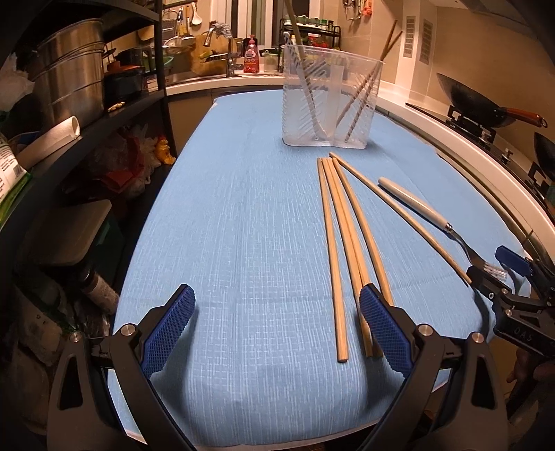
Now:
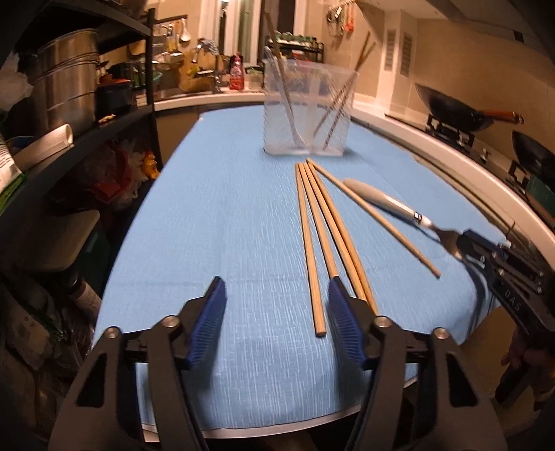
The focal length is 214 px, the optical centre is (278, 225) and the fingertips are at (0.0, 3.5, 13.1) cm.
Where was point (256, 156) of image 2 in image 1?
[275, 149]
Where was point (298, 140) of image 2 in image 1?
[319, 131]
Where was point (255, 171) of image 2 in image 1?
[274, 166]
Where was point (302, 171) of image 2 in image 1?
[326, 168]
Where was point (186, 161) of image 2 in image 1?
[200, 152]
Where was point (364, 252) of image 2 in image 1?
[390, 264]
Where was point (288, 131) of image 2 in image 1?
[309, 121]
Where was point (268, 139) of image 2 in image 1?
[288, 129]
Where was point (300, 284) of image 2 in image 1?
[324, 303]
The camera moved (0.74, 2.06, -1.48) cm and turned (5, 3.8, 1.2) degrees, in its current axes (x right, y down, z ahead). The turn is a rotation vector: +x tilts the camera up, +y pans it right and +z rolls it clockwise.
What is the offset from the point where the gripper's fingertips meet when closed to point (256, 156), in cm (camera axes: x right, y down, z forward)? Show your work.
Match in image 1: (275, 149)
Lens distortion: too large to triangulate
Depth ≈ 31.5 cm
Right of the camera ≈ -3.3 cm
Down from the camera ≈ -10.5 cm
Offset = (right, down, depth) - fingertips = (-3.3, -10.5, 31.5) - (0.0, 3.5, 13.1) = (-3.3, -14.0, 18.4) cm
Between the fingers? no
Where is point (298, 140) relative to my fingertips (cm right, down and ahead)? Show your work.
Match in image 1: (319, 131)
Lens distortion: too large to triangulate
Depth ≈ 32.3 cm
Right of the camera ≈ 3.3 cm
Down from the camera ≈ -13.7 cm
Offset = (right, down, depth) - fingertips = (3.3, -13.7, 32.3) - (0.0, 3.5, 13.1) = (3.3, -17.2, 19.2) cm
Between the fingers? no
